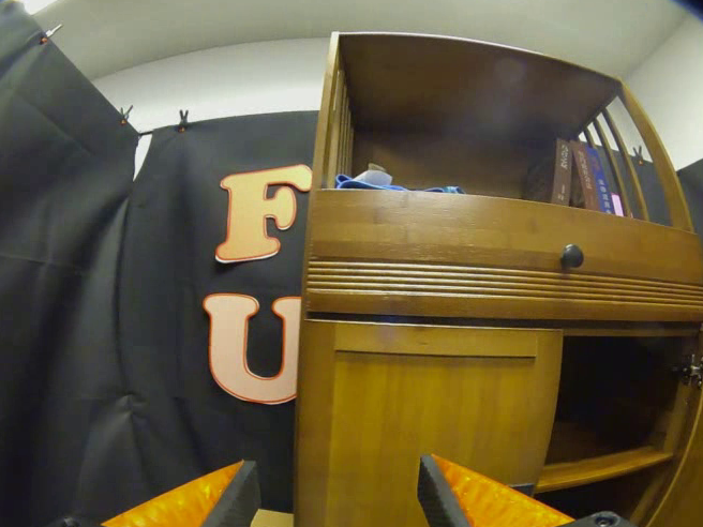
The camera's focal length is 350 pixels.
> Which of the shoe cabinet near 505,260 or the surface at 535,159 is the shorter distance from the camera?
shoe cabinet near 505,260
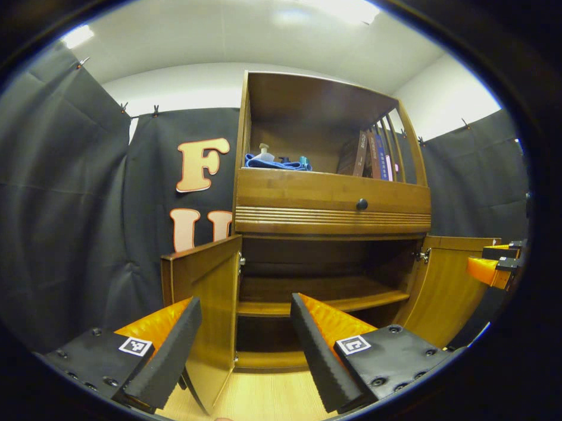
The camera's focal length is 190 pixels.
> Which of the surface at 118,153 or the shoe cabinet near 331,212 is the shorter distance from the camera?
shoe cabinet near 331,212
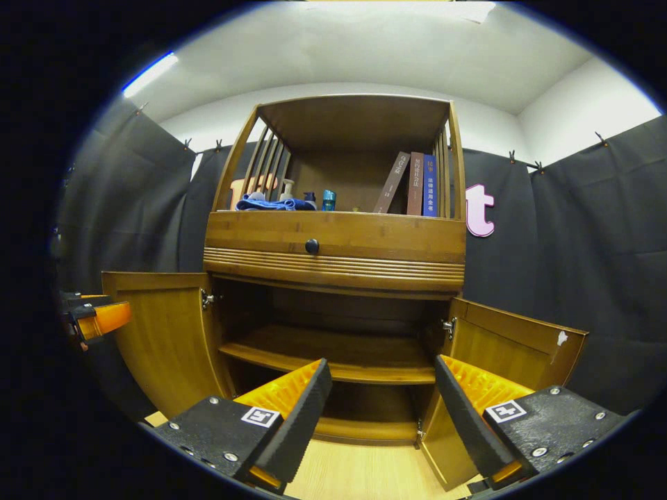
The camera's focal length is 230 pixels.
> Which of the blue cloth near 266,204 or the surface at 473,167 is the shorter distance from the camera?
blue cloth near 266,204
